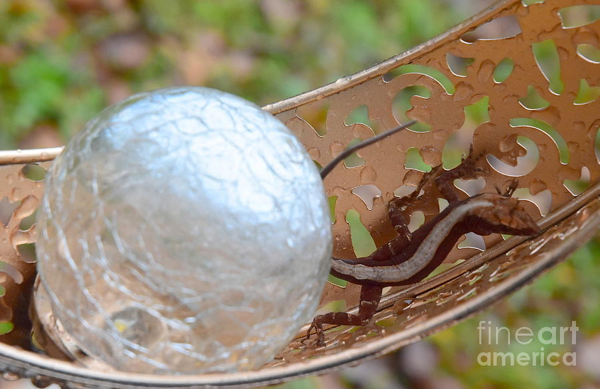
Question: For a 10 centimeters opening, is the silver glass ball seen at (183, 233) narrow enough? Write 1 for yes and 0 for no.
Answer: 1

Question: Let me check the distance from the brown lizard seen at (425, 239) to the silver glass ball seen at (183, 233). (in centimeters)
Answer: Around 9.8 centimeters

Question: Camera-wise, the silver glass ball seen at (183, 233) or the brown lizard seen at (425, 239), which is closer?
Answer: The silver glass ball

